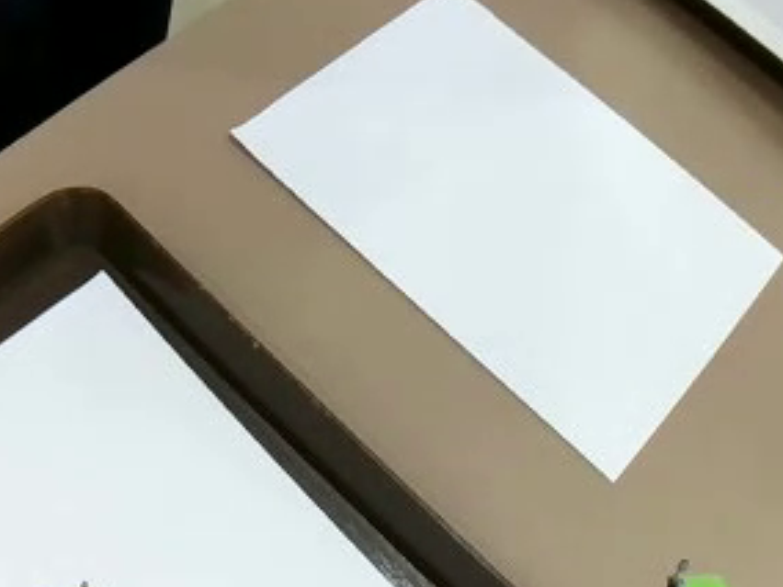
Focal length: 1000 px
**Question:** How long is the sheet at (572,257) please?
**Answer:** 295 mm.

